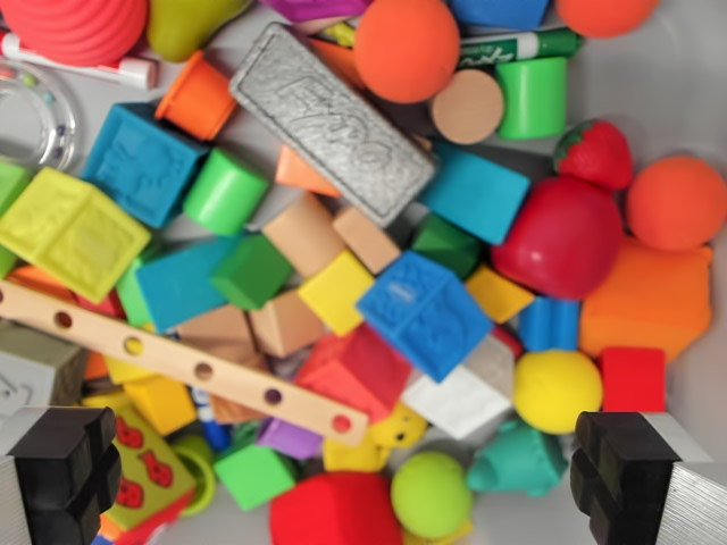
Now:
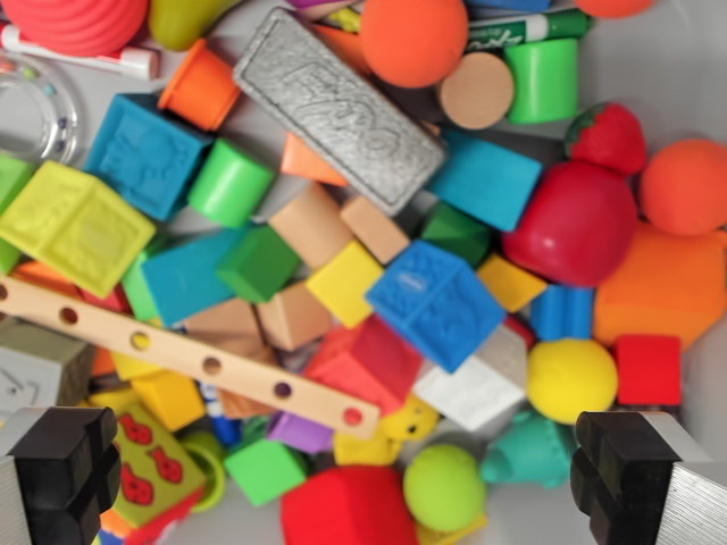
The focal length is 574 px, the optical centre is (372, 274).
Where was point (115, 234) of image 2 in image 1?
[110, 240]
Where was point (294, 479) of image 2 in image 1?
[283, 484]
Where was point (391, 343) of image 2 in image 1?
[381, 351]
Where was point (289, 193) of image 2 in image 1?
[282, 203]
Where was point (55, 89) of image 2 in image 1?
[54, 96]
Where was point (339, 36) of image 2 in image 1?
[334, 51]
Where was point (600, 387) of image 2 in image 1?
[585, 398]
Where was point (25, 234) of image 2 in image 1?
[22, 239]
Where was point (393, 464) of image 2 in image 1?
[381, 471]
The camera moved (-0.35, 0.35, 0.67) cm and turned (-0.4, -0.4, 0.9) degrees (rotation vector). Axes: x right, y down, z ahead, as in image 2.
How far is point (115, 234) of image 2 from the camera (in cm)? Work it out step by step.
In image 1: (110, 240)
Lens distortion: small
Without the rotation = (110, 240) rotated by (0.4, 0.4, -0.9) degrees = (114, 240)
Parallax in y = 240 − 234 = 6 px, too small to triangulate
Depth ≈ 35.2 cm
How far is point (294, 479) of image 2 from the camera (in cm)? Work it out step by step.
In image 1: (283, 484)
Lens distortion: small
Without the rotation = (283, 484) rotated by (0.4, 0.4, -0.9) degrees = (291, 481)
Parallax in x = 291 − 294 = -3 px, too small to triangulate
Depth ≈ 43.3 cm
